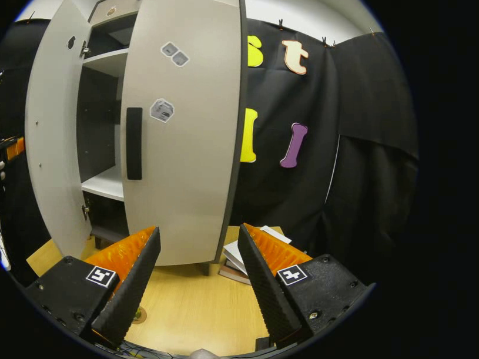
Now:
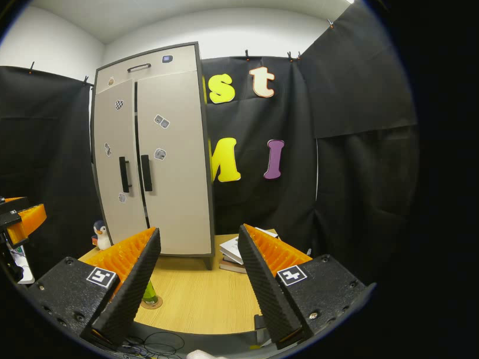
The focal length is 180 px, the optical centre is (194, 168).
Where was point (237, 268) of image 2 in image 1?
[240, 278]
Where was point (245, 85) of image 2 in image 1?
[276, 54]
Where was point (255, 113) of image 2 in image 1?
[283, 88]
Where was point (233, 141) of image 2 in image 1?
[254, 114]
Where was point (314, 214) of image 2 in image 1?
[319, 214]
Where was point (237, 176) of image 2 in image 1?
[252, 158]
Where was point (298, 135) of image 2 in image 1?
[322, 126]
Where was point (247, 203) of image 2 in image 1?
[256, 190]
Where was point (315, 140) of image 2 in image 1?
[338, 136]
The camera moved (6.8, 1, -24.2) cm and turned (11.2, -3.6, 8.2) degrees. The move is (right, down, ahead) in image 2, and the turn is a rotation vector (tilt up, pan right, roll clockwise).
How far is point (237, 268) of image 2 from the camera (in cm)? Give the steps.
In image 1: (240, 278)
Lens distortion: too large to triangulate
Depth by eye ≈ 61.1 cm
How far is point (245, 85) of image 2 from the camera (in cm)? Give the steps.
In image 1: (276, 54)
Lens distortion: too large to triangulate
Depth by eye ≈ 106.8 cm
